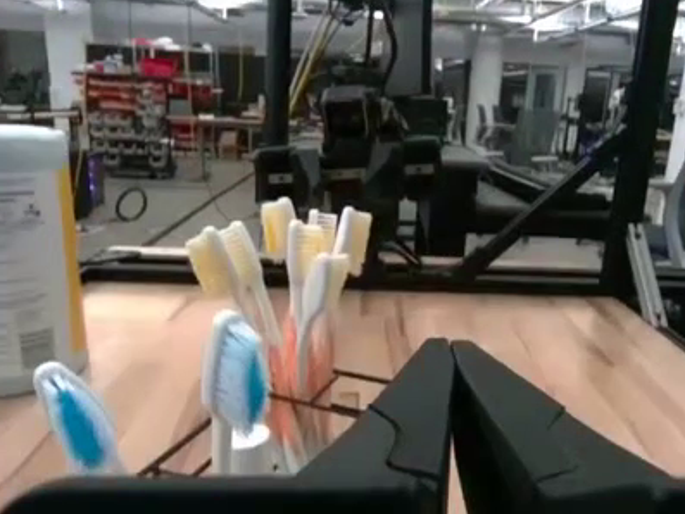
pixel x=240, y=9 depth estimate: 392.0cm
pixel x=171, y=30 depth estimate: 399.7cm
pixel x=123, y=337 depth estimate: 49.2cm
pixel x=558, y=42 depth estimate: 351.1cm
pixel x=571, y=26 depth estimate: 344.0cm
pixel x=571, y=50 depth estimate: 351.4cm
